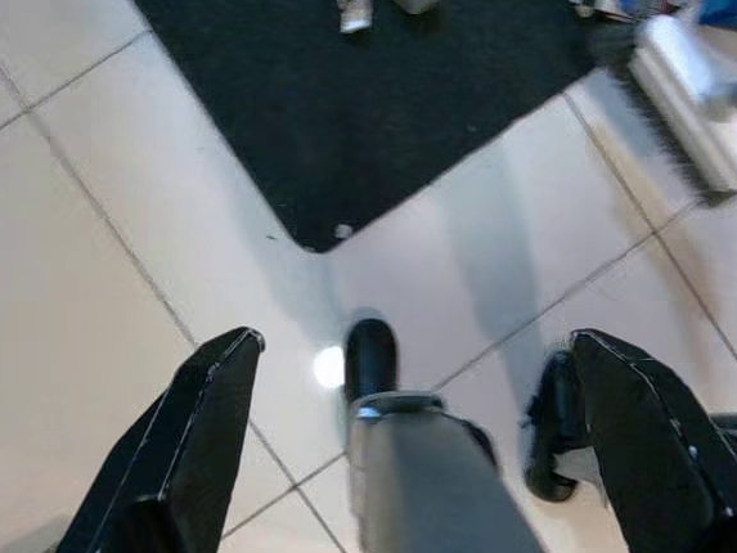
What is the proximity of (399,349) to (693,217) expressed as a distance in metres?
0.442

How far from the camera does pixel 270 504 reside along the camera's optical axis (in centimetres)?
66.7

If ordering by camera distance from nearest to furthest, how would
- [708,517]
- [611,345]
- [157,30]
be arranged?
[708,517] < [611,345] < [157,30]

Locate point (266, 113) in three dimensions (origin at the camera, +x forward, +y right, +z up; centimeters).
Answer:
(65.4, -12.7, 20.3)

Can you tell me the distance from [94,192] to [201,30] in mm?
240

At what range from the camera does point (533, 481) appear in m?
0.675

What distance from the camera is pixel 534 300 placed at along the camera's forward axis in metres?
0.685

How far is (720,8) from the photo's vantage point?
66.1cm

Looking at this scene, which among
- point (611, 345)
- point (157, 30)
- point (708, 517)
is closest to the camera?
point (708, 517)

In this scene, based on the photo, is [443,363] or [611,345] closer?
[611,345]

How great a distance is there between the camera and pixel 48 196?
0.649m

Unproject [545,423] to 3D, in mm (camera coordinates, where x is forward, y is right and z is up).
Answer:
(652, 225, -188)

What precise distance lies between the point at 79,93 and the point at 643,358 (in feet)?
2.398

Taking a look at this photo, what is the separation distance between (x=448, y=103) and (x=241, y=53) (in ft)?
0.874

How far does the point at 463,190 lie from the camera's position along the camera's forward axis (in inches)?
26.55

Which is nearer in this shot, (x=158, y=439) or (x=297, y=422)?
(x=158, y=439)

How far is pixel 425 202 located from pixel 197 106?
0.309 meters

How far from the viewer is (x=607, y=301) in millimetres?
691

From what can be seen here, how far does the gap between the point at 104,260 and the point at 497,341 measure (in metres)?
0.510

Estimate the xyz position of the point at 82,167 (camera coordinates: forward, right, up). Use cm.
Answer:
(65.0, -35.4, 13.4)

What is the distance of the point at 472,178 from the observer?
2.213 ft

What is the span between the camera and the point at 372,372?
622mm

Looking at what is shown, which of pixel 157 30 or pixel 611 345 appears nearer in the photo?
pixel 611 345
